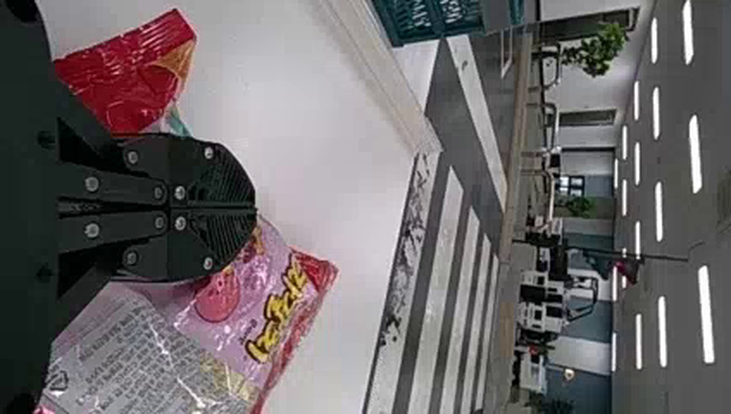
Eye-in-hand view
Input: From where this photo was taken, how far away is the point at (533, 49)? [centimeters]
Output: approximately 843.7 cm
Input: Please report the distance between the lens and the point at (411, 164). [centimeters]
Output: approximately 58.1 cm
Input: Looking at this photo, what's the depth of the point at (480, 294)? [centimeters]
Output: approximately 492.5 cm
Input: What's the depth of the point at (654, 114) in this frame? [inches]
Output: approximately 316.5 in
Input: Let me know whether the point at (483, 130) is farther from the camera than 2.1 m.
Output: yep
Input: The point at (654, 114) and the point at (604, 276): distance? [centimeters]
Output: approximately 463.1 cm
